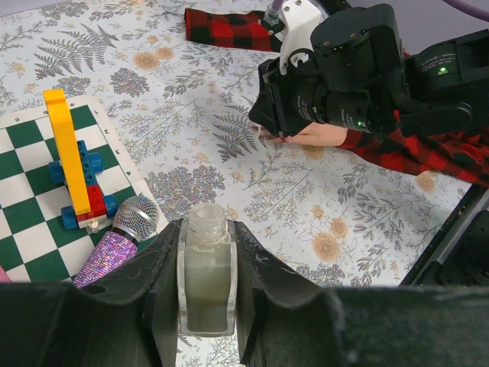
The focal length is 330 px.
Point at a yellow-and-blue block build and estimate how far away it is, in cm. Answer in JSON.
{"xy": [74, 170], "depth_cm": 30.5}
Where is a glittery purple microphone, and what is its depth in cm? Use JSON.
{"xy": [137, 213], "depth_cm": 37.0}
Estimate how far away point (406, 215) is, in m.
0.532
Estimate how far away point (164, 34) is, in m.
0.592
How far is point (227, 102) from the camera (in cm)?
55.2
